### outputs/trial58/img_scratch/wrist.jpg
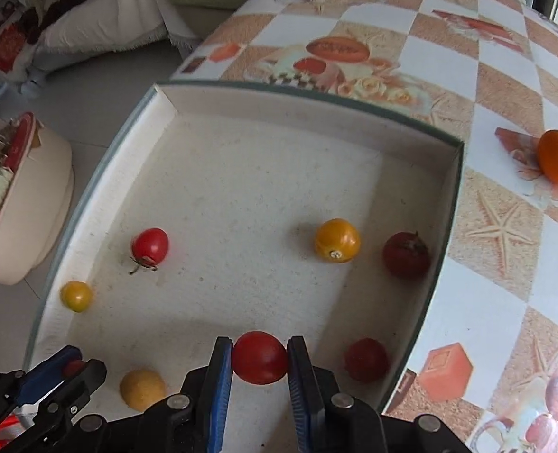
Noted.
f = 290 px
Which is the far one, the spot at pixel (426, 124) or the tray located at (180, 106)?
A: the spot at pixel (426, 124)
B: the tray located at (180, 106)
B

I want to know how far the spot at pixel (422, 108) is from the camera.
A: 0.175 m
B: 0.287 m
A

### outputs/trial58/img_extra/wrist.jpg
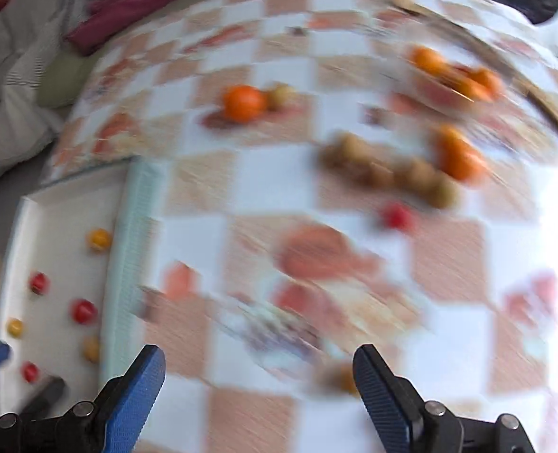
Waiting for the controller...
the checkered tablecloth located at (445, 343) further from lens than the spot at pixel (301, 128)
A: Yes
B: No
B

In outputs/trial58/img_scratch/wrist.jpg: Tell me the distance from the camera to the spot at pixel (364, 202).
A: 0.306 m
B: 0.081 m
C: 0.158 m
C

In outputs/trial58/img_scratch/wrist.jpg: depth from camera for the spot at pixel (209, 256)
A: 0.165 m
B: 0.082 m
A

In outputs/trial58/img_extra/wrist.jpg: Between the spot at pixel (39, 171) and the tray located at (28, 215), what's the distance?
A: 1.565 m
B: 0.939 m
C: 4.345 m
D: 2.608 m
A

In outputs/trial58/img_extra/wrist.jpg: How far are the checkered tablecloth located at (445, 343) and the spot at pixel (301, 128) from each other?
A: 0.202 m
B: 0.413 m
A

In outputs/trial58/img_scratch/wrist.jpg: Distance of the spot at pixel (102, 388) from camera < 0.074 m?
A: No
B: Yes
A

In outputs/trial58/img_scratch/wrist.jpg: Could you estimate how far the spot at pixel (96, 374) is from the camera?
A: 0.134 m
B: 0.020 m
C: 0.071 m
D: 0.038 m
A

